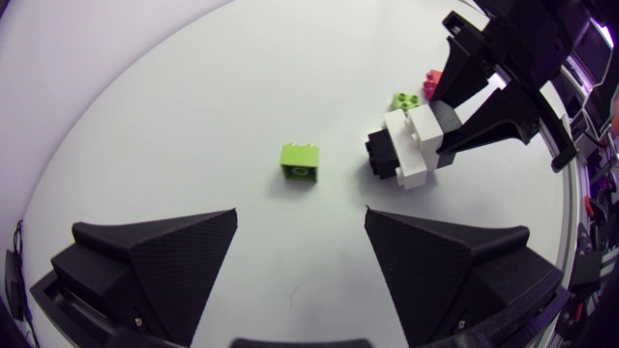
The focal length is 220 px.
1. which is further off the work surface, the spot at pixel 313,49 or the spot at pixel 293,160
the spot at pixel 293,160
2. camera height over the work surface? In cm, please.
about 18.9 cm
